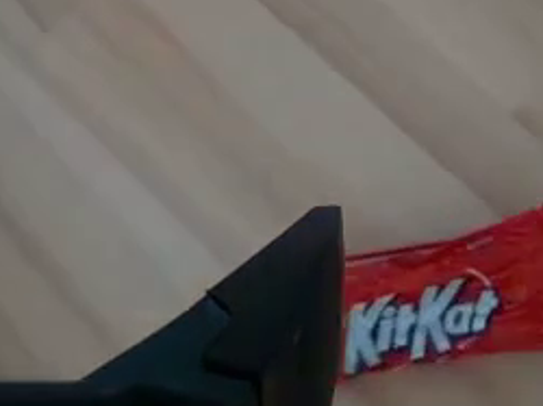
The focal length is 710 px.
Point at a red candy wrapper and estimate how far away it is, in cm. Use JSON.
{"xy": [446, 298], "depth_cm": 16.1}
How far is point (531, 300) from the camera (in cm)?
16.1
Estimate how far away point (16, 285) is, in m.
0.187
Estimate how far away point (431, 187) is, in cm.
18.4
